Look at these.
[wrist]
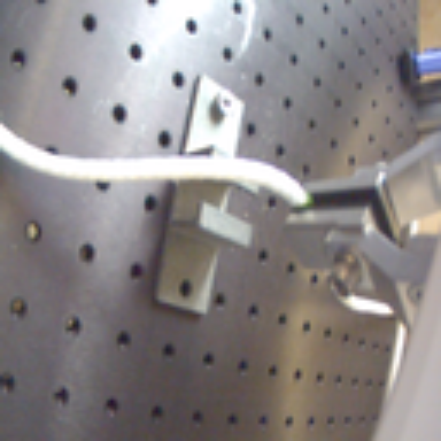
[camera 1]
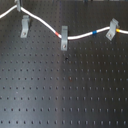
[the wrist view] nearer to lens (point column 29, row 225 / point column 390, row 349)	Point column 29, row 225
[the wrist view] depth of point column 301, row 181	231 mm
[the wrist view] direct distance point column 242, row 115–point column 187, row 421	131 mm
